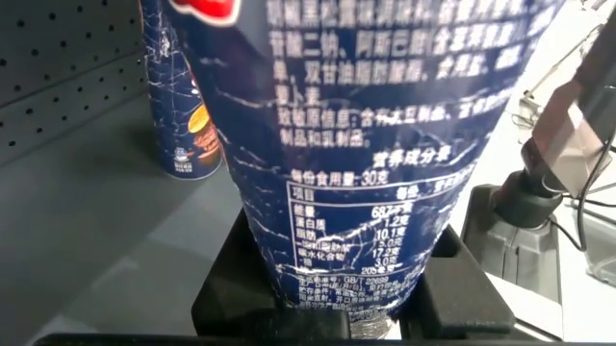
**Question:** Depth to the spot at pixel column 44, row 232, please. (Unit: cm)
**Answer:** 26.6 cm

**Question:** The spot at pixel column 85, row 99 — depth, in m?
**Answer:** 0.339 m

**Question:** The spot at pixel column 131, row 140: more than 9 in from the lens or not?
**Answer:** yes

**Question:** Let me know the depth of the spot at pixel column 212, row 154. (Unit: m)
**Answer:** 0.323 m

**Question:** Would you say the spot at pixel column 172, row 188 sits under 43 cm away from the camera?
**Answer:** yes

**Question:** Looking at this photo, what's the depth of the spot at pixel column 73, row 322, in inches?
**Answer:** 8.9 in

